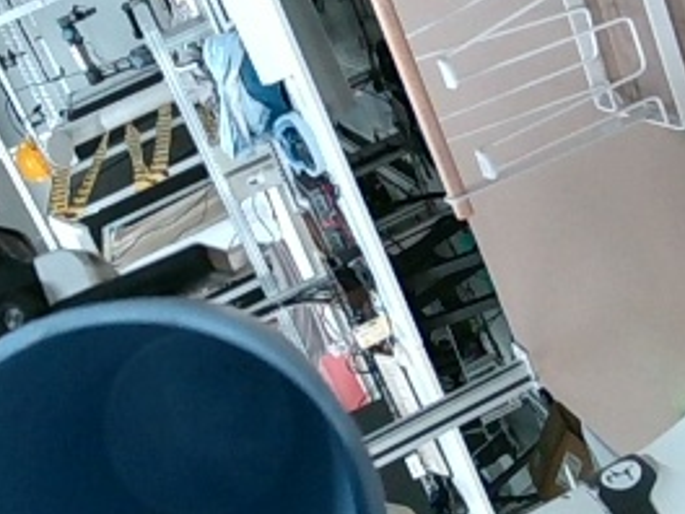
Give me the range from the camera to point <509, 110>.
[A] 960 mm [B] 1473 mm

A

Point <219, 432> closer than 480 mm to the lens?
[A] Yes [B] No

A

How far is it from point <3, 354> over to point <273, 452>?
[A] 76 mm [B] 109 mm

A

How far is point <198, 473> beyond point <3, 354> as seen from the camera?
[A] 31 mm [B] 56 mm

B

